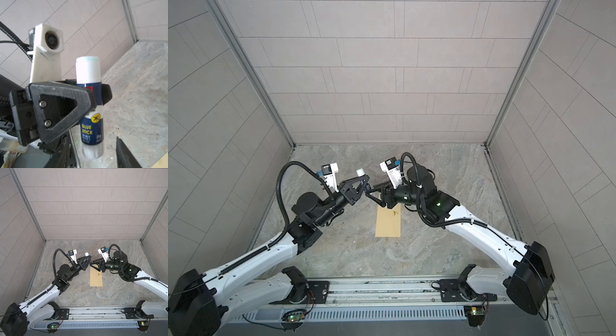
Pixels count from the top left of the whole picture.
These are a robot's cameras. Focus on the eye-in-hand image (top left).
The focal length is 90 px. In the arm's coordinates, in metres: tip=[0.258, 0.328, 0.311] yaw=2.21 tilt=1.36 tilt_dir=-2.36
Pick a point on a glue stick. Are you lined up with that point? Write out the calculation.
Glue stick: pixel (90, 116)
Spot straight below the gripper: (91, 144)
Error right in the image: about 0.014 m
Error up in the image: about 0.013 m
Image right, in the arm's axes = (cos(yaw), sin(yaw)) = (cos(2.21), sin(2.21)) = (-0.597, 0.803)
Image up, in the arm's axes = (-sin(yaw), cos(yaw)) = (-0.803, -0.597)
Move = error right * image right + error up * image up = 0.014 * (-0.597, 0.803) + 0.013 * (-0.803, -0.597) = (-0.019, 0.003) m
Target = tip + move = (0.258, 0.328) + (-0.019, 0.003) = (0.239, 0.331) m
Distance to move = sqrt((-0.019)^2 + 0.003^2) = 0.019 m
Lined up (within 0.02 m)? 0.019 < 0.02, so yes
